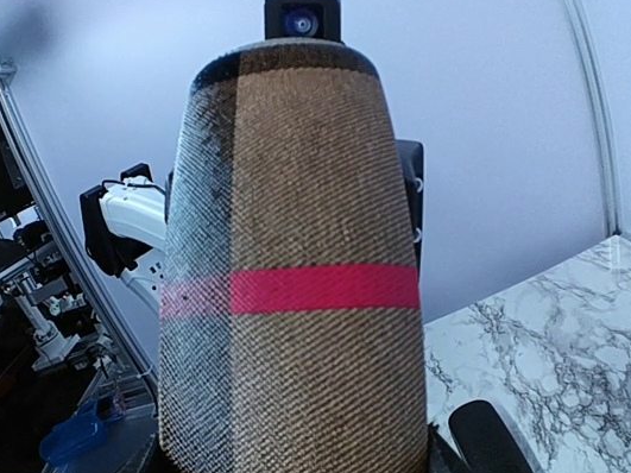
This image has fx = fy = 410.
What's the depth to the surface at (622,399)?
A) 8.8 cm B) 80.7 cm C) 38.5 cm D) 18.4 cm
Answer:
C)
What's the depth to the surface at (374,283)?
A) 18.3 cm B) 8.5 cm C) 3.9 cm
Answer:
B)
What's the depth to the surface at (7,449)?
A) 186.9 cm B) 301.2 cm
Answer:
A)
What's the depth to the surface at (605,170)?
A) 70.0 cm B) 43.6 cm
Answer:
A)
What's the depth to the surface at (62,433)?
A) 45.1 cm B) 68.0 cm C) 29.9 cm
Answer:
B)
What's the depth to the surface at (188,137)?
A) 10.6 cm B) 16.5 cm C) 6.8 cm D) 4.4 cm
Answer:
A)
